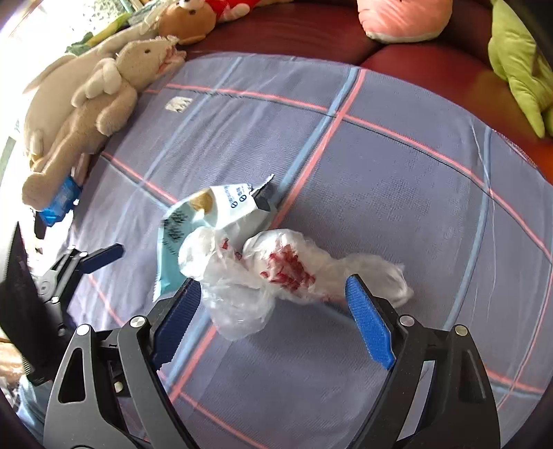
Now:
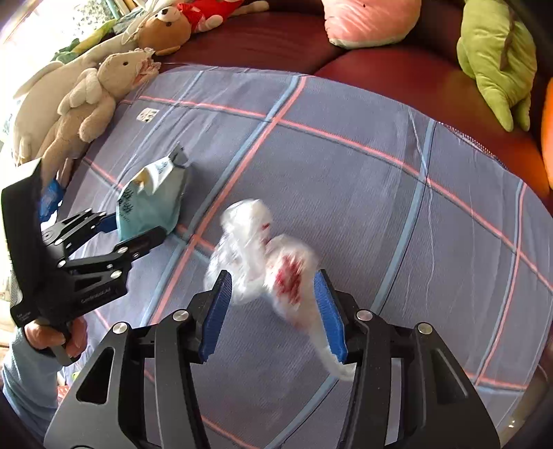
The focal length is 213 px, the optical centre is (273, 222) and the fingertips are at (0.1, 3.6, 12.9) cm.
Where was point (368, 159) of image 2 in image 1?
[438, 165]
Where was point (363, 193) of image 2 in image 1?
[437, 201]
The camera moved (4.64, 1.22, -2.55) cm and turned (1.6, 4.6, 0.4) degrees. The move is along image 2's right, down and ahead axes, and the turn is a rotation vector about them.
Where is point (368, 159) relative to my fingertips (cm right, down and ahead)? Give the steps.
In image 1: (438, 165)
Lens distortion: too large to triangulate
Depth ≈ 18.0 cm
Right of the camera ≈ 8.9 cm
Down from the camera ≈ -6.0 cm
From the fingertips = (right, down, depth) − fingertips = (8.9, -6.0, 18.0) − (0.1, 3.6, 12.9) = (8.8, -9.6, 5.1) cm
If I closed now, would that point be between the fingertips? no
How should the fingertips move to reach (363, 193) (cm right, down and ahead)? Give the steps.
In image 1: (437, 201)
Lens distortion: too large to triangulate
Depth ≈ 17.2 cm
Right of the camera ≈ 7.8 cm
Down from the camera ≈ -2.5 cm
From the fingertips = (right, down, depth) − fingertips = (7.8, -2.5, 17.2) − (0.1, 3.6, 12.9) = (7.7, -6.1, 4.3) cm
If I closed now, would that point be between the fingertips? no
